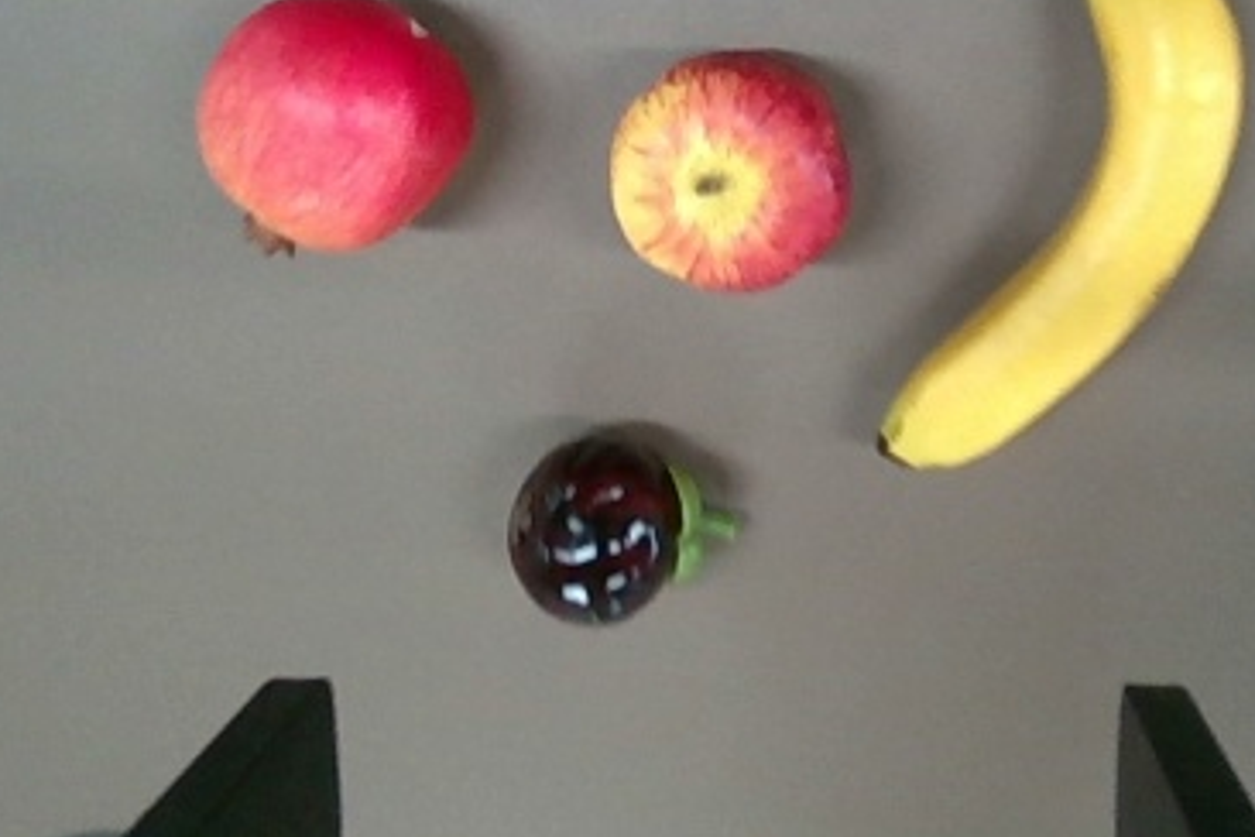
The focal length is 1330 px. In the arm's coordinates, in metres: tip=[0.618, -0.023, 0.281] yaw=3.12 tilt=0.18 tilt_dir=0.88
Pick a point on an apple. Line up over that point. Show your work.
Apple: pixel (725, 159)
Going straight down, the gripper lands at: (873, 245)
Error right in the image ≈ -0.037 m
Error up in the image ≈ 0.039 m
Image right, in the arm's axes = (cos(yaw), sin(yaw)) = (cos(3.12), sin(3.12)) = (-1.000, 0.022)
Image up, in the arm's axes = (-sin(yaw), cos(yaw)) = (-0.022, -1.000)
Move = error right × image right + error up × image up = -0.037 × (-1.000, 0.022) + 0.039 × (-0.022, -1.000) = (0.036, -0.040) m
Goal = tip + move = (0.618, -0.023) + (0.036, -0.040) = (0.654, -0.063) m
Distance to move = √(0.036² + (-0.040)²) = 0.054 m
Lined up before the move (within 0.02 m)? 0.054 ≥ 0.02, so no
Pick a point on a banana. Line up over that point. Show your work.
Banana: pixel (1068, 307)
Going straight down, the gripper lands at: (873, 245)
Error right in the image ≈ 0.061 m
Error up in the image ≈ -0.010 m
Image right, in the arm's axes = (cos(yaw), sin(yaw)) = (cos(3.12), sin(3.12)) = (-1.000, 0.022)
Image up, in the arm's axes = (-sin(yaw), cos(yaw)) = (-0.022, -1.000)
Move = error right × image right + error up × image up = 0.061 × (-1.000, 0.022) + (-0.010) × (-0.022, -1.000) = (-0.061, 0.011) m
Goal = tip + move = (0.618, -0.023) + (-0.061, 0.011) = (0.557, -0.012) m
Distance to move = √((-0.061)² + 0.011²) = 0.062 m
Lined up before the move (within 0.02 m)? 0.062 ≥ 0.02, so no
